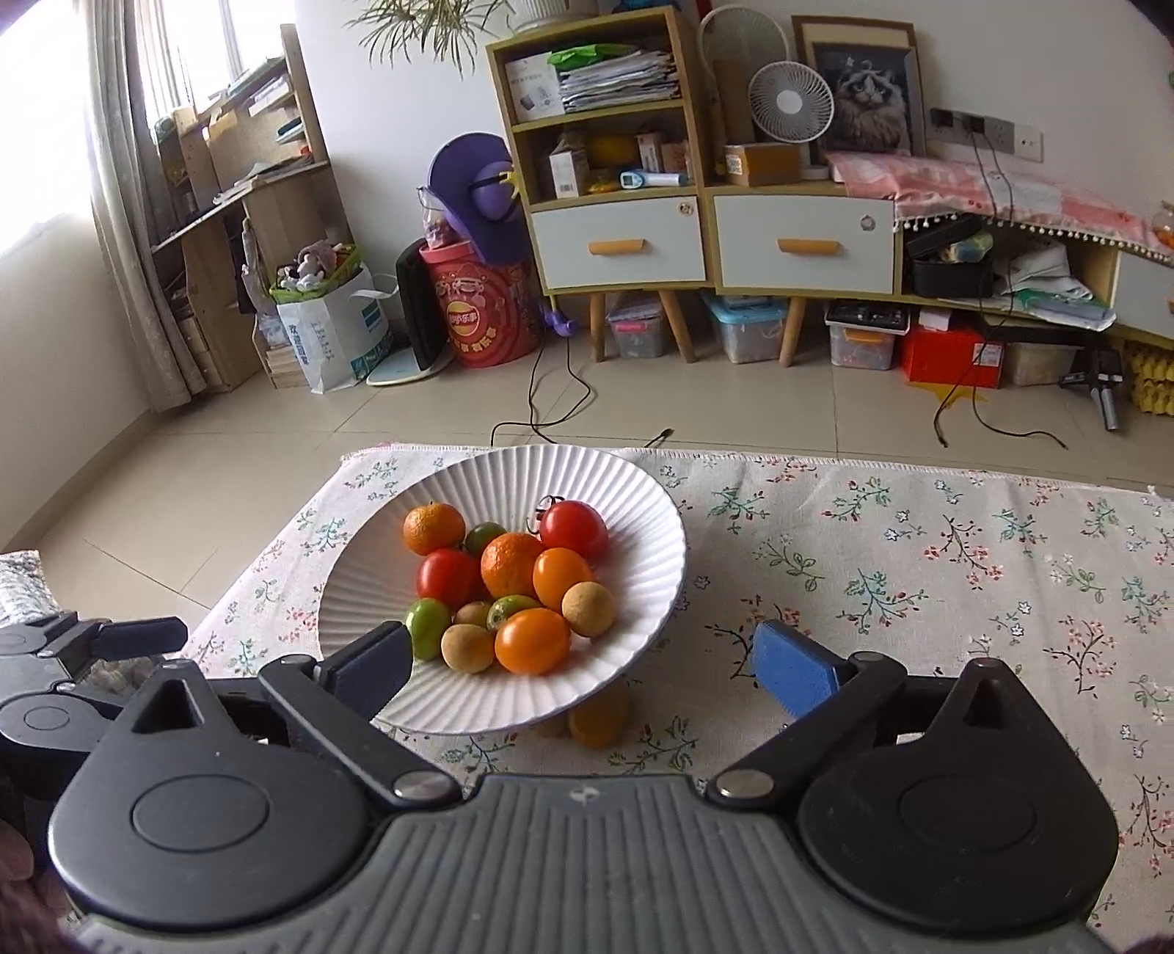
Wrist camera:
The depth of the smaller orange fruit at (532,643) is 9 inches.
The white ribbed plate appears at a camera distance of 14 inches.
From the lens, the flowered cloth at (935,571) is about 11 inches away.
